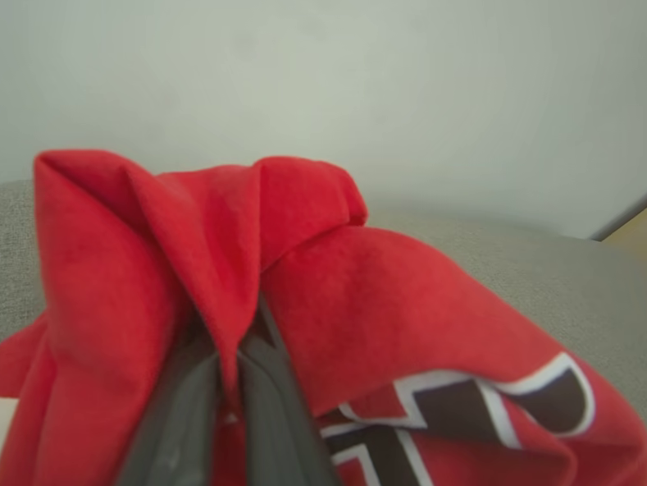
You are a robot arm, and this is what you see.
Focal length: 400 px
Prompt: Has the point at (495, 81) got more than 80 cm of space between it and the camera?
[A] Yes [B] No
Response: [B]

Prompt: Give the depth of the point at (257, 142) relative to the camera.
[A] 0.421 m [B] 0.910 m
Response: [A]

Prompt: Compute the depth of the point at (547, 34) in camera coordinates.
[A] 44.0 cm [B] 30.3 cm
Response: [A]

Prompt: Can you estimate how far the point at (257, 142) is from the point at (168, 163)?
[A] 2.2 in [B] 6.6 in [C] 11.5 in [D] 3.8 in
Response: [D]

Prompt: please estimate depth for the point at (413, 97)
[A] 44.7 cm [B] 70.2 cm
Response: [A]

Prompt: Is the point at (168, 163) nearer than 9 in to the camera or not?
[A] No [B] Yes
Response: [A]

